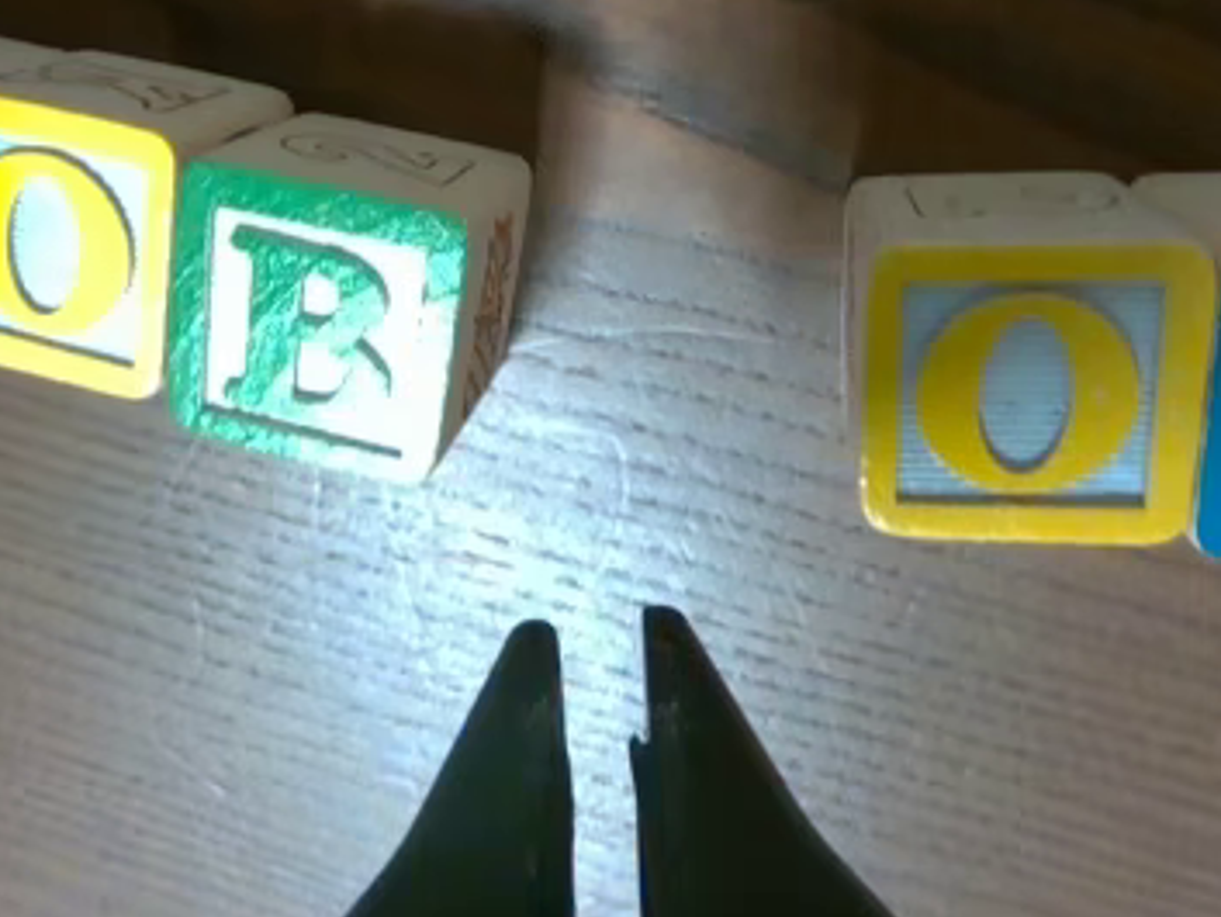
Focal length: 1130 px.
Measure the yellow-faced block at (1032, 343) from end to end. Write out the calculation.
Real size ~ 3.8 cm
Edge pixels: (1032, 174), (1032, 541)
Size in pixels = 541 - 174 = 367 px
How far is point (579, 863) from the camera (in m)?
0.166
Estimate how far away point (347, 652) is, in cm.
16.2
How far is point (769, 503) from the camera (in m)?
0.143
